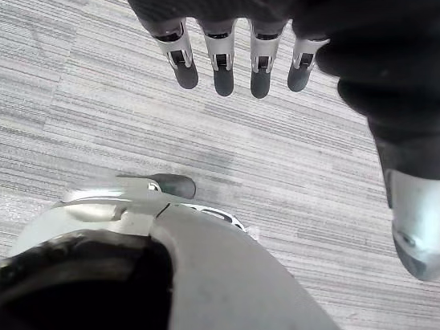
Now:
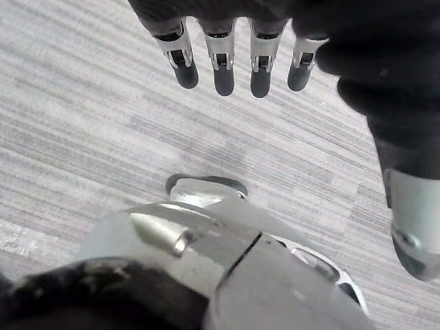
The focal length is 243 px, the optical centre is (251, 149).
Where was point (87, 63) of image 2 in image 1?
[161, 61]
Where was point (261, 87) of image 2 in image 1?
on the gripper
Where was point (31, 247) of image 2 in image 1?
hidden
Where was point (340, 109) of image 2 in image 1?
hidden
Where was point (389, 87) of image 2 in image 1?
on the gripper
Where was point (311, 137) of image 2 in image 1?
hidden
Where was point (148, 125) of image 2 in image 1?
[220, 111]
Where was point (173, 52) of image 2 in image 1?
on the gripper
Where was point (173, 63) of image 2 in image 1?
on the gripper
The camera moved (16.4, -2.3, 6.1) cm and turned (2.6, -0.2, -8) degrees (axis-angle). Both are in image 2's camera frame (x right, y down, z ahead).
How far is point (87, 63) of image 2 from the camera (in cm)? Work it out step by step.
Same point in image 1: (161, 61)
Lens distortion: small
Without the rotation = (161, 61) rotated by (-2.6, 0.2, 8) degrees = (176, 62)
Parallax in x = 176 - 87 = 89 px
Pixels from centre = 176 - 251 = -75 px
Depth = (focal length * move right - pixels from centre * move ahead) / parallax = (243 * 16.4 - (-75) * 6.1) / 89 = (3985.2 - (-457.5)) / 89 = 4442.7 / 89 = 49.9 cm
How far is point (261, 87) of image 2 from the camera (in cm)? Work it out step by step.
Same point in image 1: it moves with the camera, so can't triangulate
Depth ~ 18.8 cm
